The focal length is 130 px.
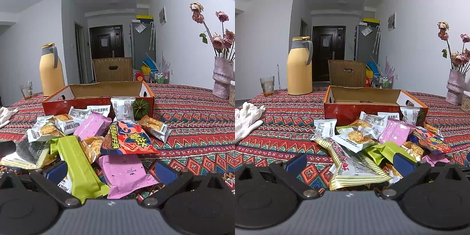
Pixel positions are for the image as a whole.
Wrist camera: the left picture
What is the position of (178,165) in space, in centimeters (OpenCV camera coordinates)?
(11.0, 8.4, 21.2)

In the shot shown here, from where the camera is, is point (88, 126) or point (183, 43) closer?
point (88, 126)

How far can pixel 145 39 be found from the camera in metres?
2.73

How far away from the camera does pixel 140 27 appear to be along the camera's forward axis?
102.12 inches

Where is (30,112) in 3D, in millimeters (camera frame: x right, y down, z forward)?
(-373, -31, 495)

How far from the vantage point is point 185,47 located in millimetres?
1290

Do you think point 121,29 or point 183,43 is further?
point 121,29

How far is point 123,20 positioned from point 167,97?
4.77 meters

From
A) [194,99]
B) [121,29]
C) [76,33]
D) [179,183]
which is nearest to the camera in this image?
[179,183]

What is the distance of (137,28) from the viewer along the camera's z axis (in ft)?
8.55

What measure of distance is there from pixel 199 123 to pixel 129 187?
0.31m

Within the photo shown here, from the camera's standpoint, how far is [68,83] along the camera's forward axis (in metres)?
2.86

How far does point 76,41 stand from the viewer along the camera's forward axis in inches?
128.06

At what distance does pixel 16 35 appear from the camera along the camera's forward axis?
218.5 centimetres

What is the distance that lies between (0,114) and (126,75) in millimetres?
1147

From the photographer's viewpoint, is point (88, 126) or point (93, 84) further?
point (93, 84)

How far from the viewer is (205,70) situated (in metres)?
0.96

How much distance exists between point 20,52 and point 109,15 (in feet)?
10.61

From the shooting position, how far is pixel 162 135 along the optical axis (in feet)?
0.90

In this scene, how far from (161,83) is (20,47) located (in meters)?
3.33

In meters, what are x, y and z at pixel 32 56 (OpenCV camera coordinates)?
(-1.989, -1.522, 2.485)

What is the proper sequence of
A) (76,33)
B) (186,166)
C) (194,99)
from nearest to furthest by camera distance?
(186,166)
(194,99)
(76,33)

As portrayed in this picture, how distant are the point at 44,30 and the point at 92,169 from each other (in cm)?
331.2
